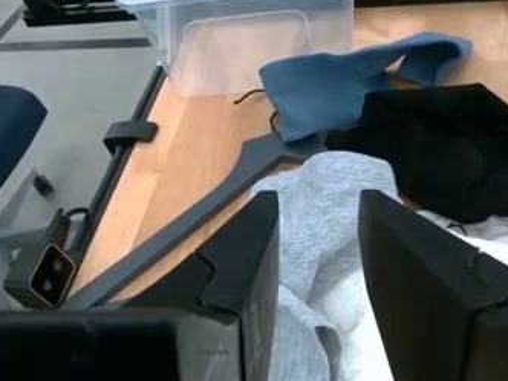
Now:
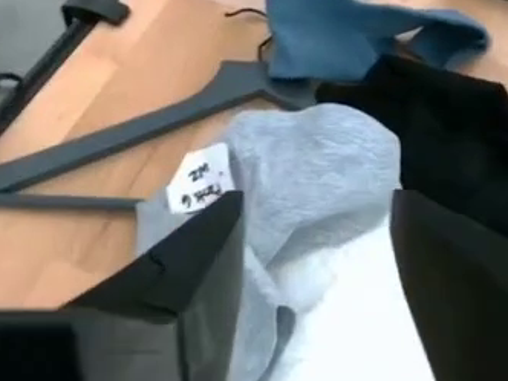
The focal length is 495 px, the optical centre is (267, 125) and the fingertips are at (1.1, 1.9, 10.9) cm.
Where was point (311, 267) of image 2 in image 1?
[347, 291]
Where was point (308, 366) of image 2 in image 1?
[366, 376]
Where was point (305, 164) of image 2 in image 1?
[312, 208]
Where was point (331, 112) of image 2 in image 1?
[322, 159]
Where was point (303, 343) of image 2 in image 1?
[356, 356]
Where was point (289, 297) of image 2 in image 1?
[334, 321]
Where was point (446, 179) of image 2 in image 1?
[451, 181]
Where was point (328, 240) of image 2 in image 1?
[353, 265]
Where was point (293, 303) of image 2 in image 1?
[334, 324]
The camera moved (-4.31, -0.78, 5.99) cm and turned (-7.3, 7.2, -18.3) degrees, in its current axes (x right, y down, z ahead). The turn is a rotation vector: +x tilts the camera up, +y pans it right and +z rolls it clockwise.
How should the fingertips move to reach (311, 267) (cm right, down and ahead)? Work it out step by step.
In image 1: (347, 291)
Lens distortion: small
Corrected for the turn = (347, 291) rotated by (7.3, -7.2, 18.3) degrees = (239, 230)
Parallax in x = 239 − 311 = -72 px
Pixels from centre = 239 − 267 = -28 px
Depth = (focal length × move right − pixels from centre × move ahead) / parallax = (495 × (-4.31) − (-28) × 5.99) / (-72) = (-2133.45 − (-167.72)) / (-72) = -1965.73 / (-72) = 27.3 cm
Right of the camera = (x − centre x) × depth / focal length = (311 − 267) × 27.3 / 495 = 2.4 cm
Down from the camera = (y − centre y) × depth / focal length = (267 − 125) × 27.3 / 495 = 7.8 cm
Offset = (right, down, depth) − fingertips = (2.4, 7.8, 27.3) − (1.1, 1.9, 10.9) = (1.3, 5.9, 16.4) cm
Between the fingers? no
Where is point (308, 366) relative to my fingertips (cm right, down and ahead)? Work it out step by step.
In image 1: (366, 376)
Lens distortion: small
Corrected for the turn = (366, 376) rotated by (7.3, -7.2, 18.3) degrees = (231, 308)
Parallax in x = 231 − 308 = -77 px
Pixels from centre = 231 − 267 = -36 px
Depth = (focal length × move right − pixels from centre × move ahead) / parallax = (495 × (-4.31) − (-36) × 5.99) / (-77) = (-2133.45 − (-215.64)) / (-77) = -1917.81 / (-77) = 24.9 cm
Right of the camera = (x − centre x) × depth / focal length = (308 − 267) × 24.9 / 495 = 2.1 cm
Down from the camera = (y − centre y) × depth / focal length = (366 − 125) × 24.9 / 495 = 12.1 cm
Offset = (right, down, depth) − fingertips = (2.1, 12.1, 24.9) − (1.1, 1.9, 10.9) = (1.0, 10.2, 14.0) cm
Between the fingers? no
